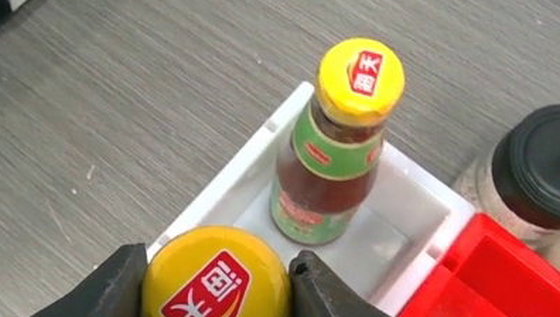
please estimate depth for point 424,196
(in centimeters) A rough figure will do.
The camera is 34 cm from point 424,196.
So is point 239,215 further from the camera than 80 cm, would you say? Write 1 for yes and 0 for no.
0
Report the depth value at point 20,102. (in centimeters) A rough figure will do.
Around 43 cm.
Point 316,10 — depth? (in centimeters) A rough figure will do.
About 47 cm.
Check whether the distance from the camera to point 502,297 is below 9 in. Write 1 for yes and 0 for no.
0
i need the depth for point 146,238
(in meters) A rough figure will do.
Estimated at 0.40 m.
